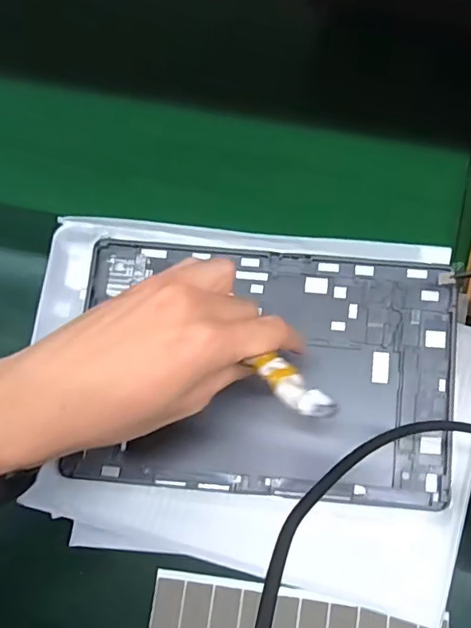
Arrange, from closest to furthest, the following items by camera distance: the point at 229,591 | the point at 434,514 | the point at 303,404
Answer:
1. the point at 303,404
2. the point at 434,514
3. the point at 229,591

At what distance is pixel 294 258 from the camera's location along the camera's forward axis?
1.229ft

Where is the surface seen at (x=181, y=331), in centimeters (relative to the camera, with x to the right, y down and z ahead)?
(-2.4, 0.9, 24.2)

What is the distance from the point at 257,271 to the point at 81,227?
130 millimetres

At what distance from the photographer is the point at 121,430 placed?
0.793 ft

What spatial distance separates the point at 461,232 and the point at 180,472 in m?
0.31

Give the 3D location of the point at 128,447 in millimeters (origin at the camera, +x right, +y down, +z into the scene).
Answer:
(-72, 91, 352)

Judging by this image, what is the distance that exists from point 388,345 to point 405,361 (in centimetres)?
1.6

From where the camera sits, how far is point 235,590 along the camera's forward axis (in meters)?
0.37

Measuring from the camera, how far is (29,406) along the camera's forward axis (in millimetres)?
240

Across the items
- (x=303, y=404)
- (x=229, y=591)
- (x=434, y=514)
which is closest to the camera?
(x=303, y=404)

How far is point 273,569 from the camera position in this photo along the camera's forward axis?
0.16 metres

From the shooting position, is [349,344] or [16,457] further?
[349,344]

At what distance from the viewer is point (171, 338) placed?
0.791 ft

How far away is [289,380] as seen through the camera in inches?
9.62

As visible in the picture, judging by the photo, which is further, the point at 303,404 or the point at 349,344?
the point at 349,344

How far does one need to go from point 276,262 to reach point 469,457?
0.19 metres

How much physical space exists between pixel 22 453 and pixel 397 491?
221 millimetres

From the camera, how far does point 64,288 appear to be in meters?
0.40

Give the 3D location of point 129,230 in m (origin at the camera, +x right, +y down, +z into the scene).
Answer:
(-0.075, -0.058, 0.401)

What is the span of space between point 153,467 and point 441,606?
0.674ft

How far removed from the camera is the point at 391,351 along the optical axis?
350 millimetres
